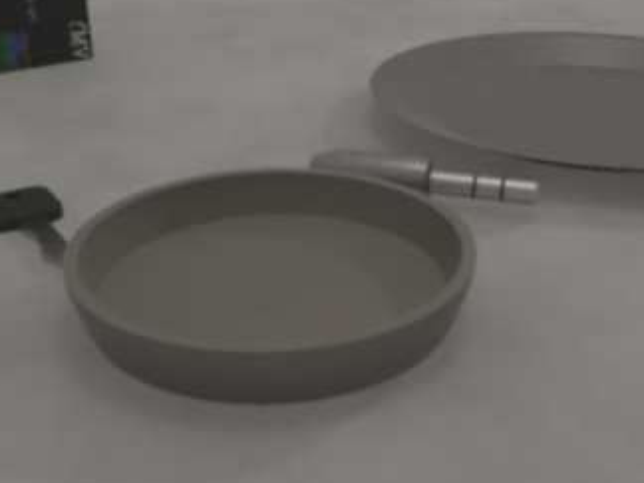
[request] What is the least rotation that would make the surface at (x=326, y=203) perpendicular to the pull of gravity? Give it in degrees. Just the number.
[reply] 73
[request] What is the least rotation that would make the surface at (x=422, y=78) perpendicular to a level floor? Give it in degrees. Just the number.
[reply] 67
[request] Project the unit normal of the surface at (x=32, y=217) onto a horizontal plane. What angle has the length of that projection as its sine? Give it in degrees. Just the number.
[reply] 3
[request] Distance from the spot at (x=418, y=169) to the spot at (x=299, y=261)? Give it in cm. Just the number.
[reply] 5.0
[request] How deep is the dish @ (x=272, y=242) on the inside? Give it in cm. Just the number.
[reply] 1.1
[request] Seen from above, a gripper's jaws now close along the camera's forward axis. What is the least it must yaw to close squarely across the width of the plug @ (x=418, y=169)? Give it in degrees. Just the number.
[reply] 17
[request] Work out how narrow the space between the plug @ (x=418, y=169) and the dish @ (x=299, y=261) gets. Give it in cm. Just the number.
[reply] 1.3
